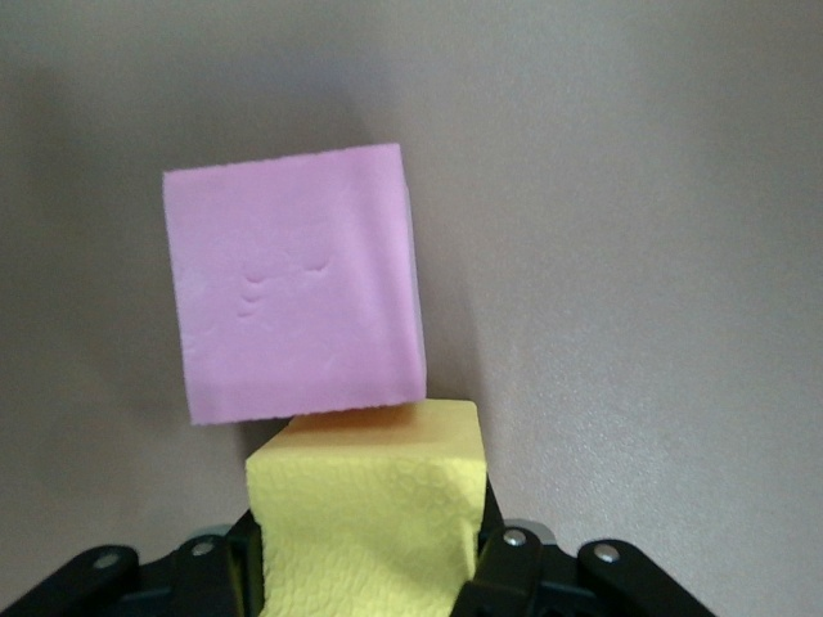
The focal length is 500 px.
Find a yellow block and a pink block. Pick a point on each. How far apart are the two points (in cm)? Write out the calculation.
Yellow block: pixel (367, 498), depth ≈ 11.9 cm
Pink block: pixel (296, 277), depth ≈ 12.4 cm
Offset across the image ≈ 5.6 cm
Depth offset = 12.4 - 11.9 = 0.5 cm
Straight-line distance = √(offset across the image² + depth offset²) = √(5.6² + 0.5²) = 5.6 cm
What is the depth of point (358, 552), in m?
0.120
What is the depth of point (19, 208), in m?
0.187
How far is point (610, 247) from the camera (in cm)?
17.8
